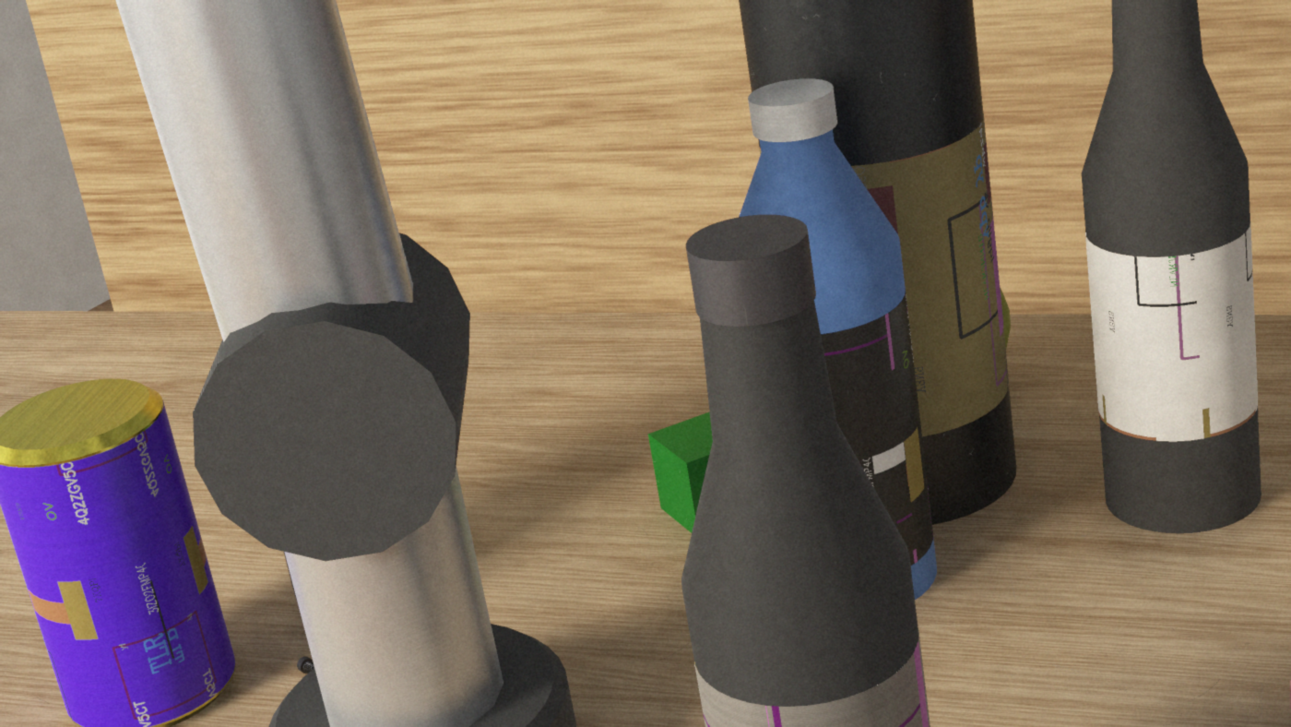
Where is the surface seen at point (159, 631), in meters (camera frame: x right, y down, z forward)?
(-0.179, 0.099, 0.759)

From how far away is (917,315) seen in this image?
78.9 cm

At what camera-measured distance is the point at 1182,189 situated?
0.732 m

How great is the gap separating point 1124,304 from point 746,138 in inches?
19.89

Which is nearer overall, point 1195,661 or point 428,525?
point 428,525

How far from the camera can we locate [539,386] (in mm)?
1011

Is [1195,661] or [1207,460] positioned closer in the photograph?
[1195,661]

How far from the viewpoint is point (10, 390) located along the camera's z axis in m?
1.116

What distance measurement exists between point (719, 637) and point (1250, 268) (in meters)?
0.334

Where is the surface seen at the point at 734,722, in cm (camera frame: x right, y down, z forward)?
(2.3, 9.3, 53.1)

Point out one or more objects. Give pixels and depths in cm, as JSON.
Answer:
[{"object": "can", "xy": [112, 554], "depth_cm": 74.1}]

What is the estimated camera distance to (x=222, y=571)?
2.903 ft

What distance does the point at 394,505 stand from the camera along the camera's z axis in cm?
62.4

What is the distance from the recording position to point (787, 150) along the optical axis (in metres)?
0.716

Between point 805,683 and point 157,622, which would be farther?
point 157,622

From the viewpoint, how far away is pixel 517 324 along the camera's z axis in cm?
108.9

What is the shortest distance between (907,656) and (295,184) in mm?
223

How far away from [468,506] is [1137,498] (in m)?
0.290
